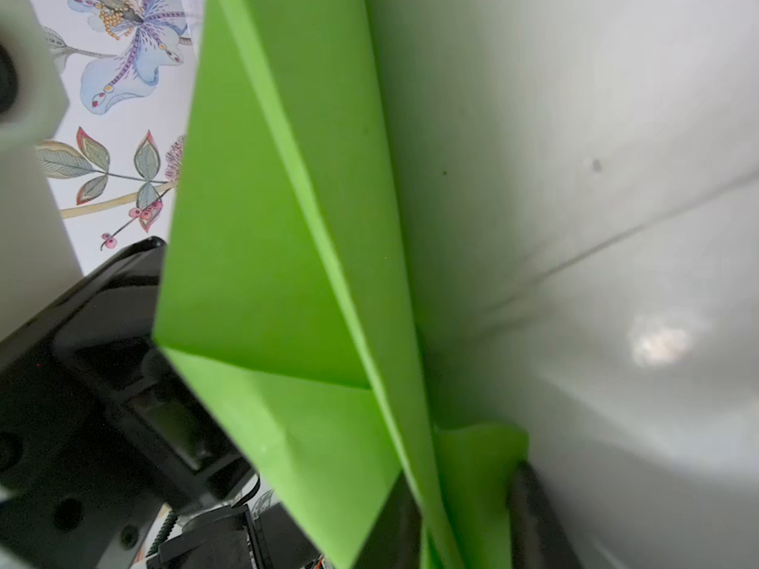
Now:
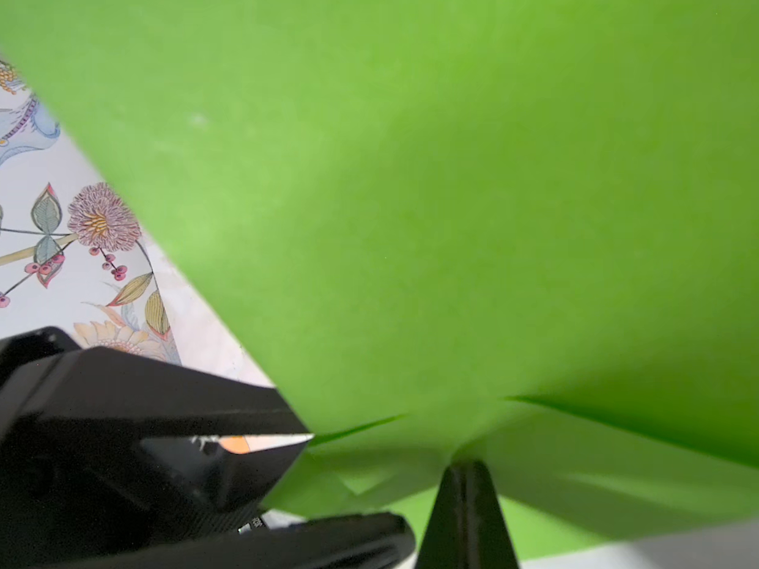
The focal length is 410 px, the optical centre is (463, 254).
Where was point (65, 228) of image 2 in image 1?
[163, 176]
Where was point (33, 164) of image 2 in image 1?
[136, 111]
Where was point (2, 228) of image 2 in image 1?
[110, 173]
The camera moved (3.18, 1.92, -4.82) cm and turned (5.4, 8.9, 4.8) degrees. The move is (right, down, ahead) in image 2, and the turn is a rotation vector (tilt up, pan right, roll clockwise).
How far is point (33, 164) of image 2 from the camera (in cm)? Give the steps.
Match in image 1: (136, 111)
Lens distortion: small, but non-square pixels can throw off triangulation
Estimated depth ≈ 52.5 cm
